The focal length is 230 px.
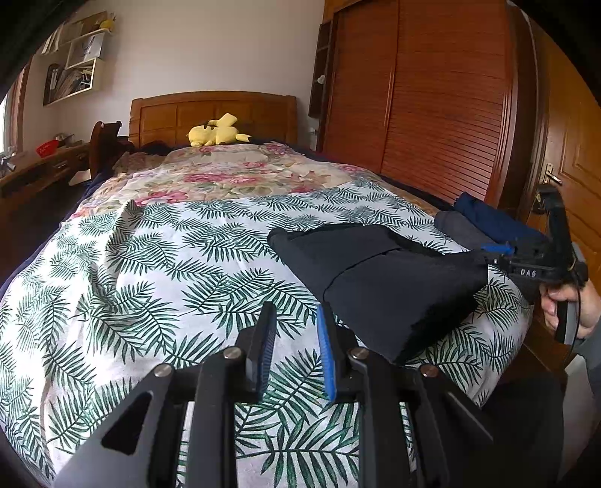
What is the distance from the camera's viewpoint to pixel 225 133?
149.9 cm

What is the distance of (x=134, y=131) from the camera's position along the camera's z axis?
1300 mm

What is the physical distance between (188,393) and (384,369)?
71 millimetres

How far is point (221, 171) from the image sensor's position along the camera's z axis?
3.578ft

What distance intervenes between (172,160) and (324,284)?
4.563 ft

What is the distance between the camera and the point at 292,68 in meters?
1.631

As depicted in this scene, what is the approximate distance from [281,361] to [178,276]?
0.771 ft

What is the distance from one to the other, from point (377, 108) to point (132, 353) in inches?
58.20

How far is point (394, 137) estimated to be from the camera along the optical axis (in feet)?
3.488

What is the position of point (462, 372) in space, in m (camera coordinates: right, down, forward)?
(0.219, 0.164, 0.218)

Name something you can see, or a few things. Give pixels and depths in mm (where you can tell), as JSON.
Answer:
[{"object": "leaf-print bedspread", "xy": [150, 270], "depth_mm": 355}, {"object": "yellow plush toy", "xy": [216, 131], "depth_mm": 1480}, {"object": "folded black garment", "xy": [379, 274]}, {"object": "wooden wardrobe", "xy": [432, 94], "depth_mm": 765}]

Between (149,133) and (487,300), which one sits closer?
(487,300)

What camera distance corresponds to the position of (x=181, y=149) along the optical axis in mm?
1331

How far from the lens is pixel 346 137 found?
4.732 ft

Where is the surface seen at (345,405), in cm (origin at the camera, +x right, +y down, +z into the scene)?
(4.8, 15.8, 19.2)

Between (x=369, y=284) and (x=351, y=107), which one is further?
(x=351, y=107)

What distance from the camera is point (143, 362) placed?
0.190 metres

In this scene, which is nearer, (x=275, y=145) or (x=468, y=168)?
(x=468, y=168)
